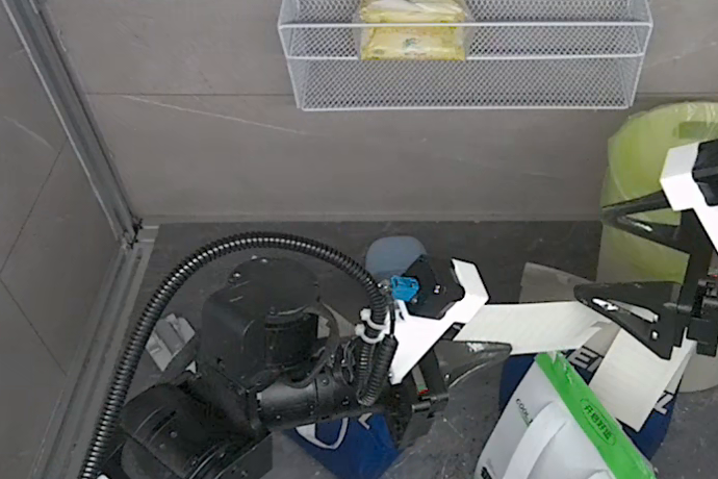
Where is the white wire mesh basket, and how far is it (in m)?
(519, 48), 0.902 m
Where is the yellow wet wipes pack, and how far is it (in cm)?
(398, 23), 88.7 cm
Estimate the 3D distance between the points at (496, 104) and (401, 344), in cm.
55.6
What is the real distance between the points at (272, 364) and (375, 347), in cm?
8.3
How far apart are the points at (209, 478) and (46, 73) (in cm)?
80.8
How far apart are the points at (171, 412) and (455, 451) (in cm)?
56.3
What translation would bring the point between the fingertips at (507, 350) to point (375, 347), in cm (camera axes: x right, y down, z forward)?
-9.6, -0.7, -6.0
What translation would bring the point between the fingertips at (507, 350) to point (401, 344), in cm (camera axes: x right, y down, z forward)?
-7.5, -1.3, -10.0
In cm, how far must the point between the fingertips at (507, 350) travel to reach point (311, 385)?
16.1
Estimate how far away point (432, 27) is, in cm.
88.8
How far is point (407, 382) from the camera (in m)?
0.509
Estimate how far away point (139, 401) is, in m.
0.476
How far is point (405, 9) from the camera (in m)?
0.886
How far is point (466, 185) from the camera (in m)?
1.191
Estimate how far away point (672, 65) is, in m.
1.055
